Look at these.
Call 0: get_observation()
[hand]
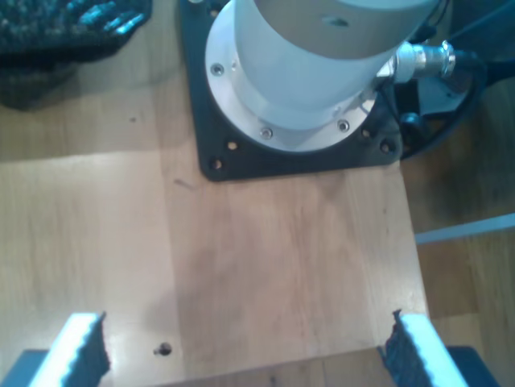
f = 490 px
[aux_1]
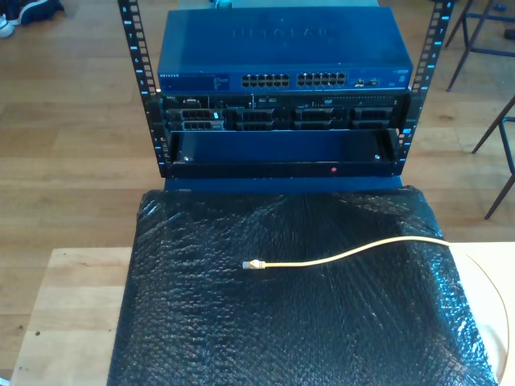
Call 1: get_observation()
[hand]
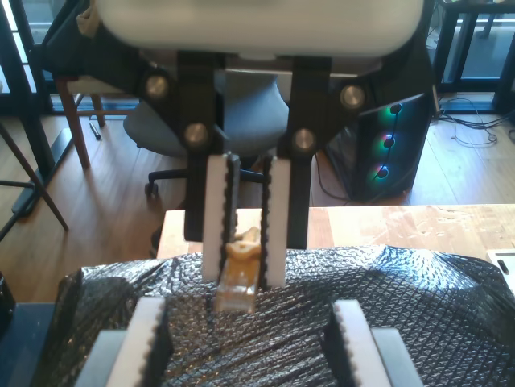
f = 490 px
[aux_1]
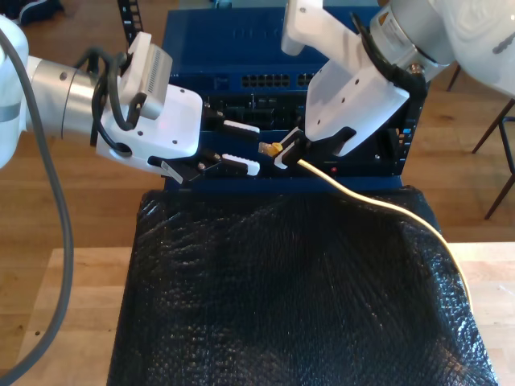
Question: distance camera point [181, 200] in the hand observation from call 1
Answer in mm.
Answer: Roughly 1791 millimeters from the viewpoint.

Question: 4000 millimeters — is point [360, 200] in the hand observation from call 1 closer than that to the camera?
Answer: yep

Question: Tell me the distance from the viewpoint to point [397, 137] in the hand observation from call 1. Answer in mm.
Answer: Approximately 1631 millimeters.

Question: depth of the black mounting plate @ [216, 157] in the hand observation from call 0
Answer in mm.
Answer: Maybe 336 millimeters.

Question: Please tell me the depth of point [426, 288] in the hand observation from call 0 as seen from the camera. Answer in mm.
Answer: About 1195 millimeters from the camera.

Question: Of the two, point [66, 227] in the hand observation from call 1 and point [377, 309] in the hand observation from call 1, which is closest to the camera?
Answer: Should be point [377, 309] in the hand observation from call 1.

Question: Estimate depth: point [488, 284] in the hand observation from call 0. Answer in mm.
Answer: Around 1221 millimeters.

